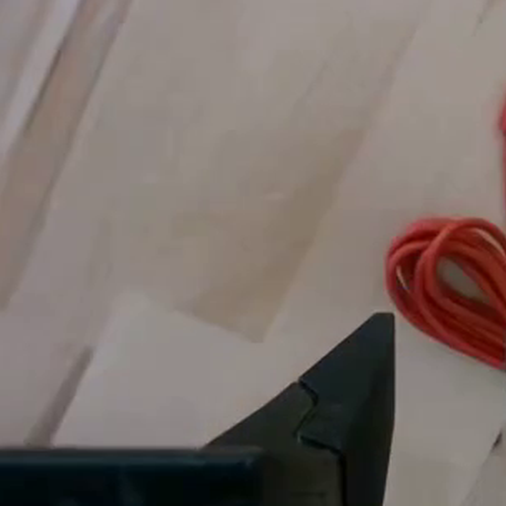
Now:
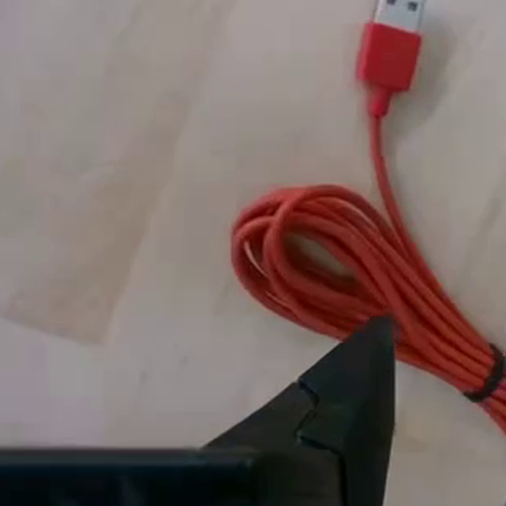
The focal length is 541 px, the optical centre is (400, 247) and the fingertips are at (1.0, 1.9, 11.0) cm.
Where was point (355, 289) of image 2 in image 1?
[488, 311]
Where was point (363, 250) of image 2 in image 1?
[499, 276]
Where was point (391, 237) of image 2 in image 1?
out of view
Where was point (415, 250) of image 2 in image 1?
out of view
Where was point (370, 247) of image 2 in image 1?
[504, 274]
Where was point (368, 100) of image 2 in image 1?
out of view
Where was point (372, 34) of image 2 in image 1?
out of view
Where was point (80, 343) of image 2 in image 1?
[247, 338]
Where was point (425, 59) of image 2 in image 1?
out of view
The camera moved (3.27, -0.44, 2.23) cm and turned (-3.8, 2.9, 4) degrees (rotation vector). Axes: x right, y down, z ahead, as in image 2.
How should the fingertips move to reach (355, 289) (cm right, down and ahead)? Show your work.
In image 1: (488, 311)
Lens distortion: small
Without the rotation = (488, 311) rotated by (3.8, -2.9, -4) degrees = (463, 269)
Disparity in x = 463 - 355 = 108 px
Pixels from centre = 463 - 400 = 63 px
Depth = (focal length * move right - pixels from centre * move ahead) / disparity = (541 * 3.27 - 63 * 2.23) / 108 = (1769.07 - 140.49) / 108 = 1628.58 / 108 = 15.1 cm
Right of the camera = (x - centre x) * depth / focal length = (355 - 400) * 15.1 / 541 = -1.3 cm
Down from the camera = (y - centre y) * depth / focal length = (289 - 247) * 15.1 / 541 = 1.2 cm
From the fingertips = (right, down, depth) - fingertips = (-1.3, 1.2, 15.1) - (1.0, 1.9, 11.0) = (-2.3, -0.7, 4.1) cm
Between the fingers? no
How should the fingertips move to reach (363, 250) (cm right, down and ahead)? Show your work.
In image 1: (499, 276)
Lens distortion: small
Without the rotation = (499, 276) rotated by (3.8, -2.9, -4) degrees = (471, 234)
Disparity in x = 471 - 363 = 108 px
Pixels from centre = 471 - 400 = 71 px
Depth = (focal length * move right - pixels from centre * move ahead) / disparity = (541 * 3.27 - 71 * 2.23) / 108 = (1769.07 - 158.33) / 108 = 1610.74 / 108 = 14.9 cm
Right of the camera = (x - centre x) * depth / focal length = (363 - 400) * 14.9 / 541 = -1.0 cm
Down from the camera = (y - centre y) * depth / focal length = (250 - 247) * 14.9 / 541 = 0.1 cm
From the fingertips = (right, down, depth) - fingertips = (-1.0, 0.1, 14.9) - (1.0, 1.9, 11.0) = (-2.0, -1.8, 3.9) cm
Between the fingers? no
